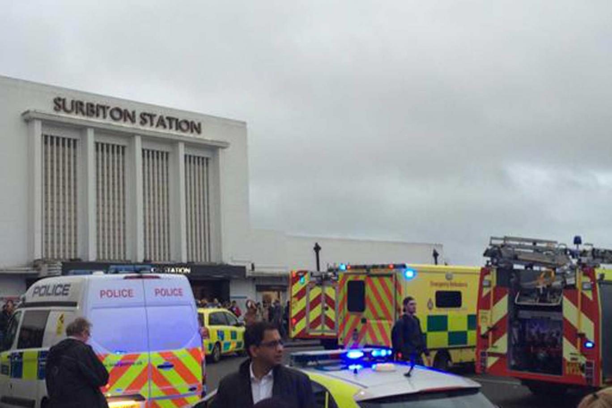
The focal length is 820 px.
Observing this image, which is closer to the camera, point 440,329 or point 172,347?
point 172,347

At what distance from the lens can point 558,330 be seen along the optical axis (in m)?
12.5

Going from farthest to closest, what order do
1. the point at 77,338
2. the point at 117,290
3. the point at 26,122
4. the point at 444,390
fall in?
the point at 26,122 > the point at 117,290 > the point at 77,338 > the point at 444,390

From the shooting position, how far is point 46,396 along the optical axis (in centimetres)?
1004

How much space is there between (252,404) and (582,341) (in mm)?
7949

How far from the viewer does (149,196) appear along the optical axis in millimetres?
39688

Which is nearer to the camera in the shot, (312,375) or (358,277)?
(312,375)

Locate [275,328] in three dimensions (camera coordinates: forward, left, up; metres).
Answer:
(5.12, 0.19, -0.77)

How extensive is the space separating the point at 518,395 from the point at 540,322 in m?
2.21

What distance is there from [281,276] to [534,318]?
32014 millimetres

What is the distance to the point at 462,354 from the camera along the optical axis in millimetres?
17000

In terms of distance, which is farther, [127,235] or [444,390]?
[127,235]

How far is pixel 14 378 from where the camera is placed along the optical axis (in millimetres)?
10883

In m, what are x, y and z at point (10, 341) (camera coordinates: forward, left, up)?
(11.43, 4.09, -1.91)

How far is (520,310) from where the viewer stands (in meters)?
12.8

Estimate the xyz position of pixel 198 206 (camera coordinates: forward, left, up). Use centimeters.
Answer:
(4159, 540, -10)

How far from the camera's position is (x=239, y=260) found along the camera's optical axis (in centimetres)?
4234

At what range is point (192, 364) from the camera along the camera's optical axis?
10.4 meters

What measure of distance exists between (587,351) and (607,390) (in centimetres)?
937

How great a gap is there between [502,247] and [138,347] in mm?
5934

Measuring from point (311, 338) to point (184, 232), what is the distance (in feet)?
68.0

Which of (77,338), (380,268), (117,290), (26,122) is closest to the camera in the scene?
(77,338)

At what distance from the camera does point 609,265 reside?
42.2 feet
